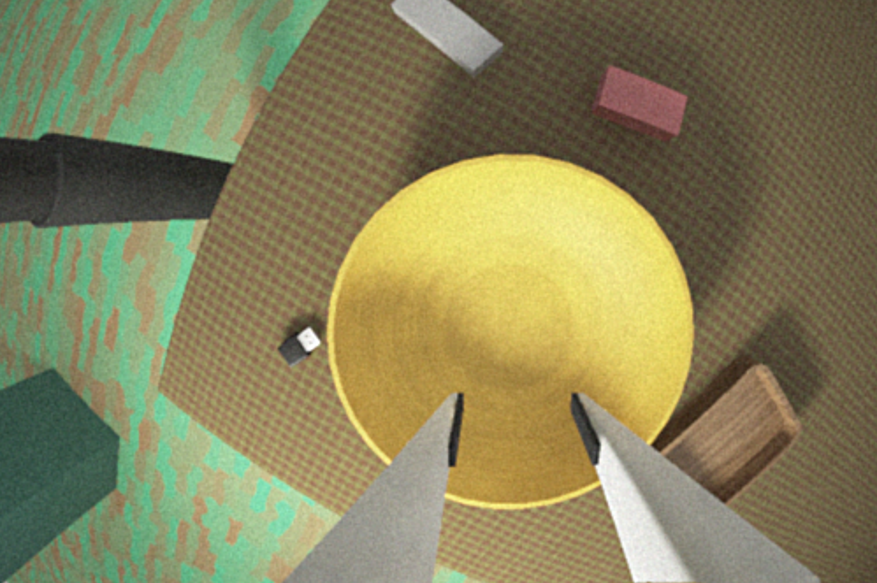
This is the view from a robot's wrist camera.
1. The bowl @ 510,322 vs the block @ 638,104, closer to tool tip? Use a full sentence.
Of the bowl and the block @ 638,104, the one with less distance to the fingertips is the bowl.
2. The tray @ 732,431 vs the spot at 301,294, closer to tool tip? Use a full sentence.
Of the tray and the spot at 301,294, the one with less distance to the fingertips is the spot at 301,294.
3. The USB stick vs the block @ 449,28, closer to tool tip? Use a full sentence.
Of the USB stick and the block @ 449,28, the one with less distance to the fingertips is the USB stick.
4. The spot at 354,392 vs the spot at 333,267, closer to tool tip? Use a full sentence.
Of the spot at 354,392 and the spot at 333,267, the one with less distance to the fingertips is the spot at 354,392.
